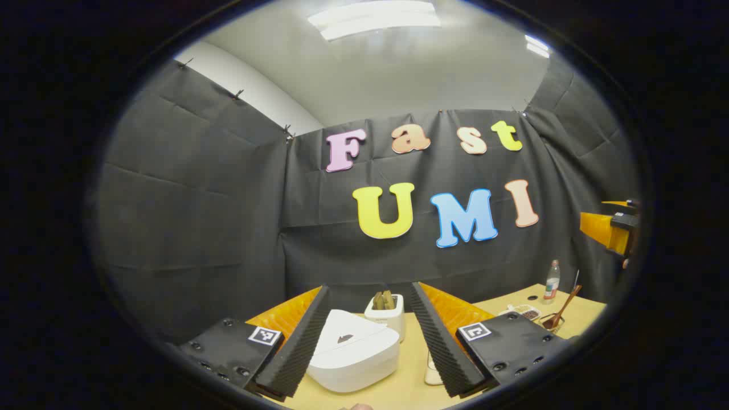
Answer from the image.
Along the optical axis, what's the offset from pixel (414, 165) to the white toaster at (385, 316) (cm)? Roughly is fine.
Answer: about -52 cm
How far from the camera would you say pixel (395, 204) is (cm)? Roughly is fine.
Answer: about 101 cm
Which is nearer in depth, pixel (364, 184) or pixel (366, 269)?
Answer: pixel (366, 269)
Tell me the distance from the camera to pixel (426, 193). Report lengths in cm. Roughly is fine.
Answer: about 97 cm
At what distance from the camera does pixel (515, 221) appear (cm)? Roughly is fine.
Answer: about 76 cm
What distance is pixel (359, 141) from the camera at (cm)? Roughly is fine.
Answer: about 123 cm
